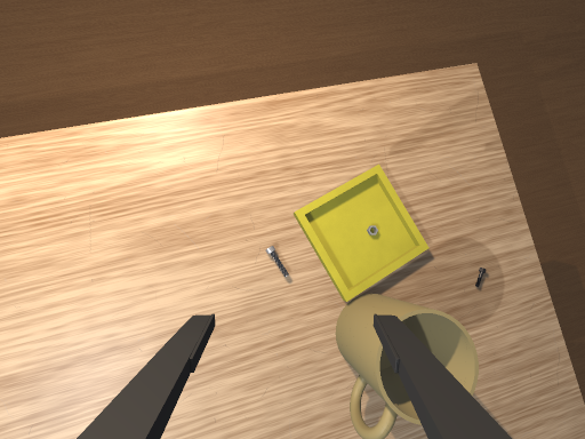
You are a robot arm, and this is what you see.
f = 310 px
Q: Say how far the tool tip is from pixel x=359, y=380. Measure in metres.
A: 0.210 m away.
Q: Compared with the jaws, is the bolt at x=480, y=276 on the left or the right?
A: Right!
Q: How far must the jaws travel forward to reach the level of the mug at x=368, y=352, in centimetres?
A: 9.4 cm from the fingertips.
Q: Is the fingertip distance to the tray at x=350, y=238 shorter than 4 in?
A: no
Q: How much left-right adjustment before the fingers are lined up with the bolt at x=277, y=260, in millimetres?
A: Should be 17 mm to the left.
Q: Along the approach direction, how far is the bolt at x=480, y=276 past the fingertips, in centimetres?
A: About 21.2 cm, forward only.
